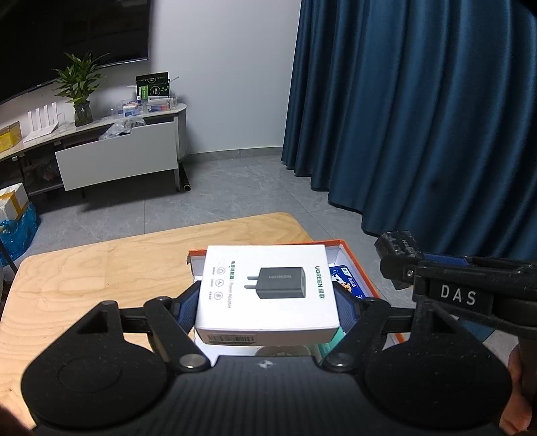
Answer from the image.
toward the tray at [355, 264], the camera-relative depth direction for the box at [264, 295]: farther
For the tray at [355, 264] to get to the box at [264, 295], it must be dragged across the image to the left.
